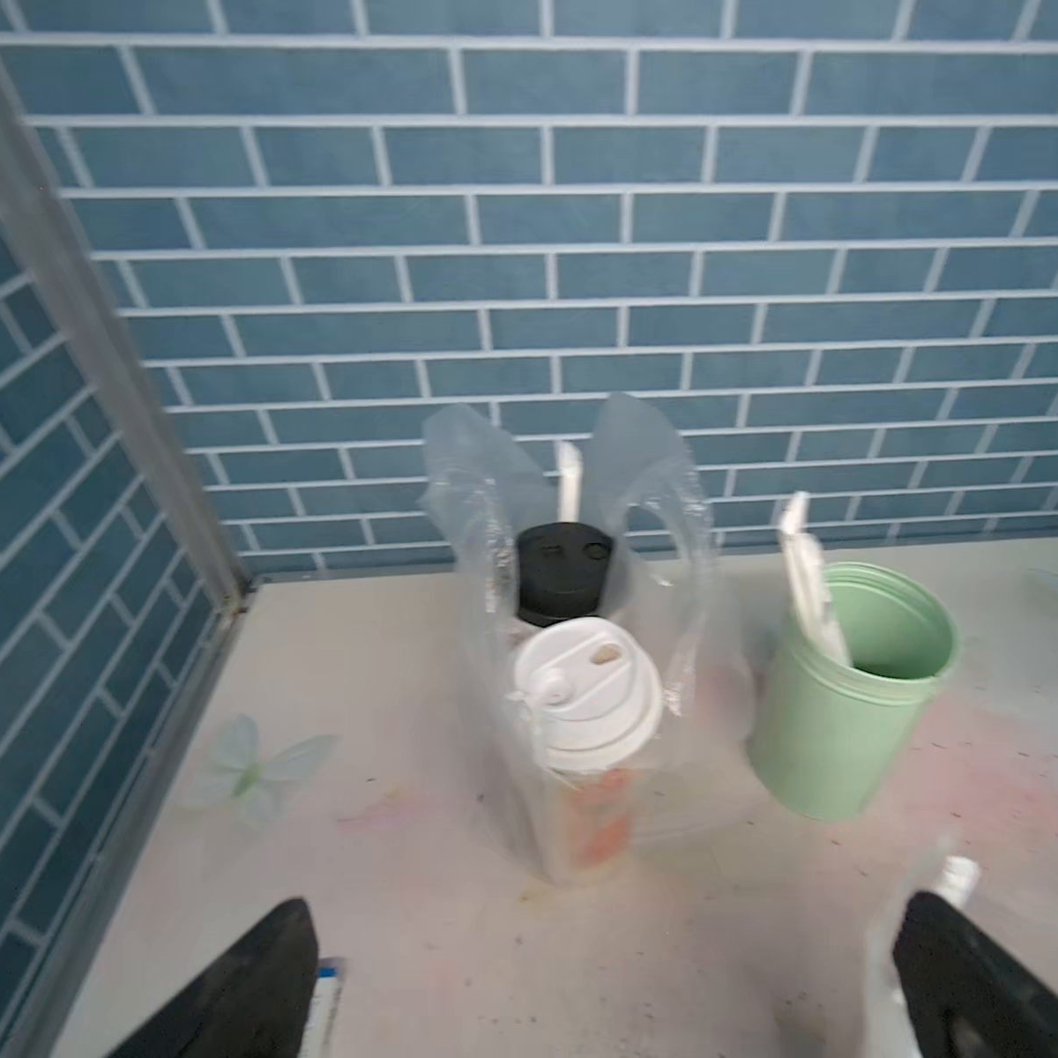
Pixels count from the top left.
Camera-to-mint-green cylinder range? 39.1 centimetres
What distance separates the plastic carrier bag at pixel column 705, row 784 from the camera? 47.1 centimetres
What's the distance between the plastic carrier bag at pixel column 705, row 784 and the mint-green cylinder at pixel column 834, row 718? 12.7 centimetres
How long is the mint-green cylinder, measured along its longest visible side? 18.1 centimetres
